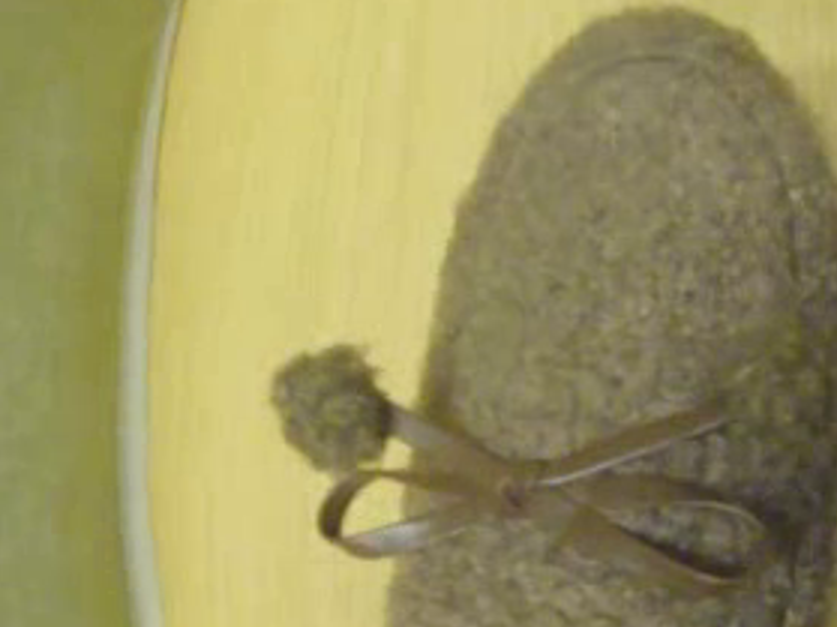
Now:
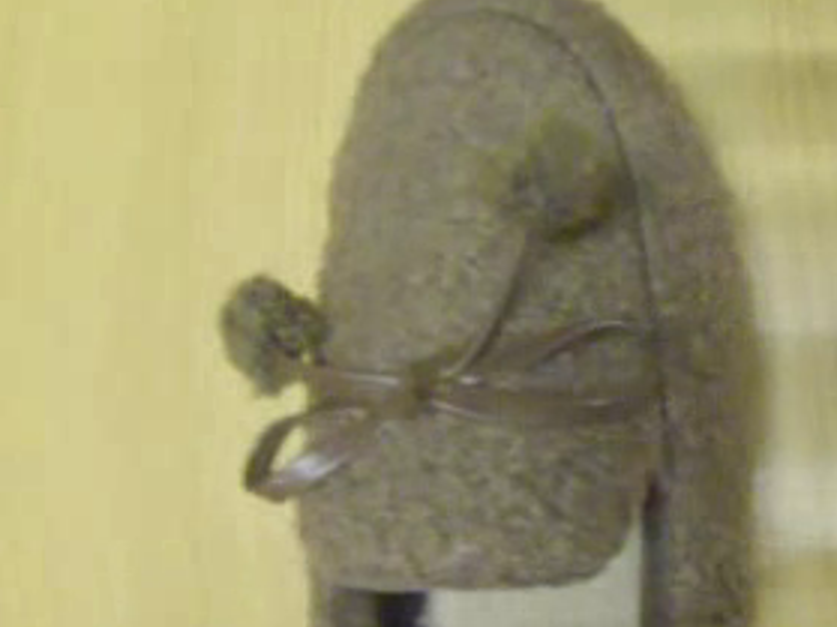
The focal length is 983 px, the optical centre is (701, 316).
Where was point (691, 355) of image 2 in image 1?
moved
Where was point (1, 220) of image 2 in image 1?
[426, 147]
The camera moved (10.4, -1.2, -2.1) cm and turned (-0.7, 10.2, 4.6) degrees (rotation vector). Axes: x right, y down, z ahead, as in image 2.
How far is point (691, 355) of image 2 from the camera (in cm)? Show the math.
Same point in image 1: it moved, so can't triangulate
Estimated depth ≈ 17.3 cm
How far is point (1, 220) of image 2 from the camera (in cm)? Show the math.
Same point in image 1: (426, 147)
Lens distortion: too large to triangulate
Estimated depth ≈ 26.0 cm
